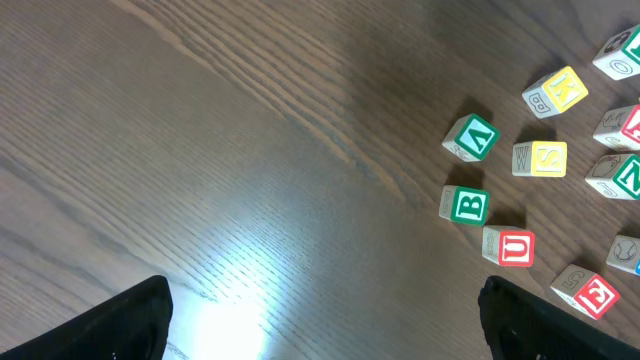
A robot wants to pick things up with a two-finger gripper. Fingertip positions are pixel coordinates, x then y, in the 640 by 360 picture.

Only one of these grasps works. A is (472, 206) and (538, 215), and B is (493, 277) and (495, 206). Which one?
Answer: B

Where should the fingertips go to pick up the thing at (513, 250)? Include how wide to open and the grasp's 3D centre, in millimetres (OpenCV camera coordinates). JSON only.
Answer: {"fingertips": [[496, 210], [505, 275]], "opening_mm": 61, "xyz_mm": [166, 58, 300]}

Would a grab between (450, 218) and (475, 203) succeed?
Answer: No

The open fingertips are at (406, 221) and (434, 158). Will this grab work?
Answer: No

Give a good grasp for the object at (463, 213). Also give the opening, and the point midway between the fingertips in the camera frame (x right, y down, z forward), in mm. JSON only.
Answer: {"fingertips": [[447, 236], [471, 172]], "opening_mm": 64, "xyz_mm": [127, 22, 300]}

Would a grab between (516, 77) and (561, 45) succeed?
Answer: No

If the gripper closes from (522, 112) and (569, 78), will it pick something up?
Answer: Yes

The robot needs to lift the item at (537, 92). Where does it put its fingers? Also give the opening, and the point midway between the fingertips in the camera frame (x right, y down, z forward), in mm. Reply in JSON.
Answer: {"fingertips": [[522, 65], [567, 126]], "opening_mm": 70, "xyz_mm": [206, -78, 297]}

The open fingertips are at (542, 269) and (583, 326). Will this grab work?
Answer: Yes

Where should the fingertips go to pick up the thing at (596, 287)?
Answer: [[553, 269], [581, 316]]

